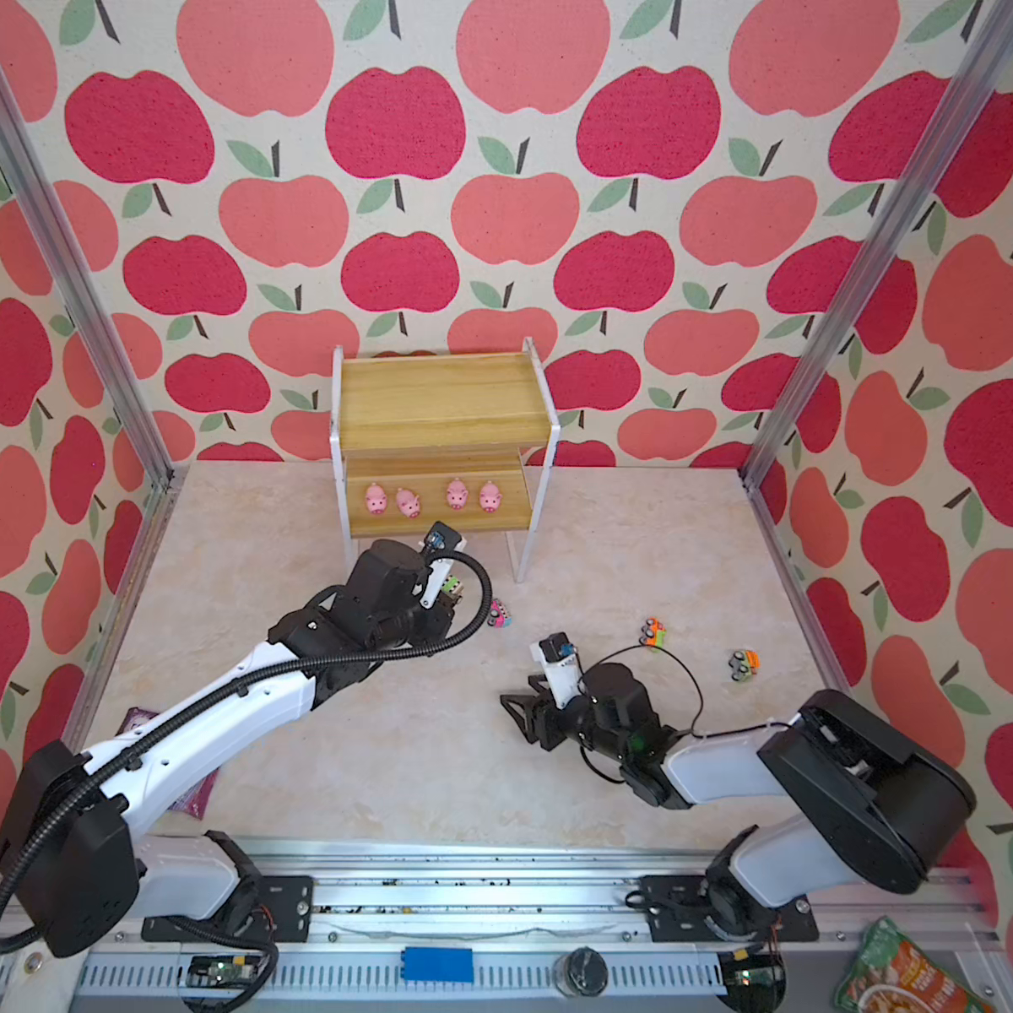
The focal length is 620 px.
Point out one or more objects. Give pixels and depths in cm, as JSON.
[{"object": "pink toy pig", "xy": [408, 504], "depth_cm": 93.6}, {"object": "pink toy pig front", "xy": [490, 495], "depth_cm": 95.0}, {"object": "pink toy pig", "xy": [376, 500], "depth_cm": 94.3}, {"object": "wooden two-tier shelf white frame", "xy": [425, 444], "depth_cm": 80.2}]
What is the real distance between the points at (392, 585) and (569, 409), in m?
0.707
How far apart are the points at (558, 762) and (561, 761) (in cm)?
0.6
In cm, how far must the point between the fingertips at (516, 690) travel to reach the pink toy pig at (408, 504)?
31.9
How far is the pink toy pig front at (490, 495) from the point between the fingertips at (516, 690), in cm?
29.4
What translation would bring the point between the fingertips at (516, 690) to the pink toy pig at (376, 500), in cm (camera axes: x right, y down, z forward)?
-20.9, -28.2, 3.6
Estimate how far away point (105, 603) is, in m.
1.065
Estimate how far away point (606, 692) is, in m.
0.712
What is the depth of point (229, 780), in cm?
86.0
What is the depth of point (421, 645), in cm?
71.6
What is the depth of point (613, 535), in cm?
114.2
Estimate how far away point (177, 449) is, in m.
1.236
